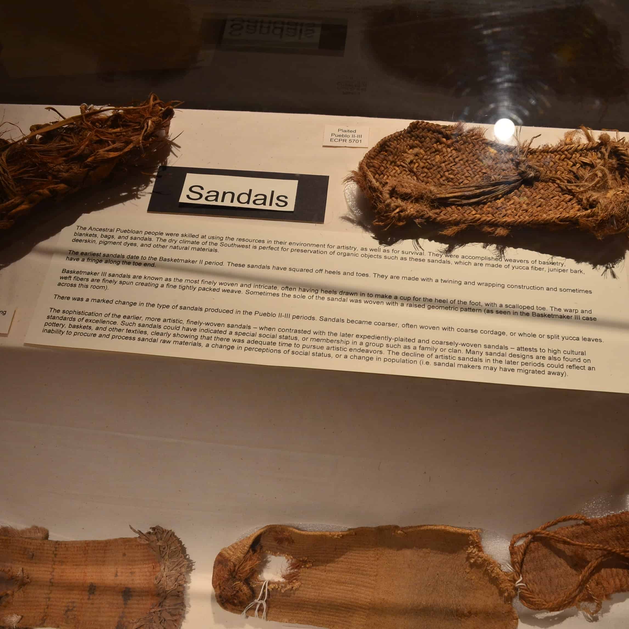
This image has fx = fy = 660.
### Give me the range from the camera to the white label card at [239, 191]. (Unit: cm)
54.8 centimetres.

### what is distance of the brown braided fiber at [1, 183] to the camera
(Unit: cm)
53.1 centimetres.

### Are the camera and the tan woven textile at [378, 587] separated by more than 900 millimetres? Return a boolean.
False

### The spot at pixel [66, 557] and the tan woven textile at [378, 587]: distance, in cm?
26.9 centimetres.

